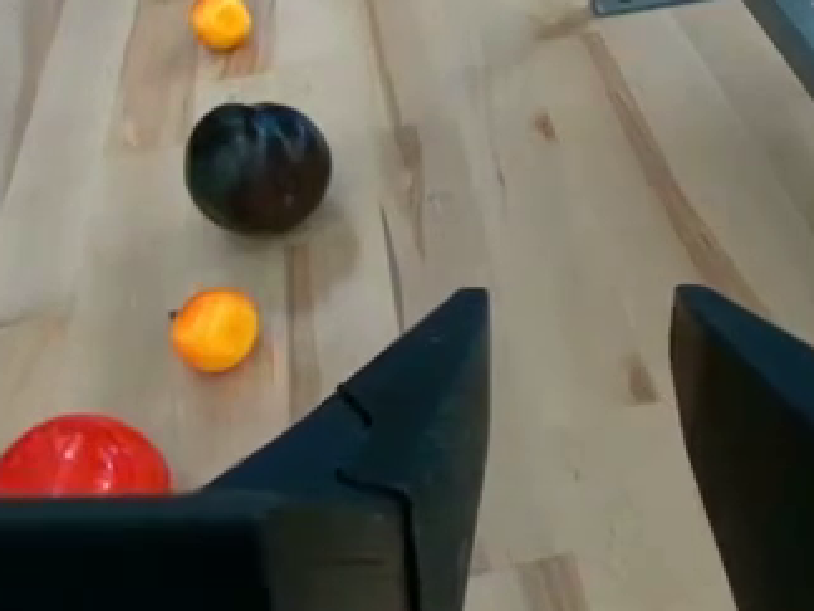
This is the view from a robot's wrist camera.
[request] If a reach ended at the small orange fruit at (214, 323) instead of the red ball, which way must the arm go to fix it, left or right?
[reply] Left
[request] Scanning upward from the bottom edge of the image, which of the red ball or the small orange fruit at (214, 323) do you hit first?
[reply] The red ball
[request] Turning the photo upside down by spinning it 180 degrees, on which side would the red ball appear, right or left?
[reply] Right
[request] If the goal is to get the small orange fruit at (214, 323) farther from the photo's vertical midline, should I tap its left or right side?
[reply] Right
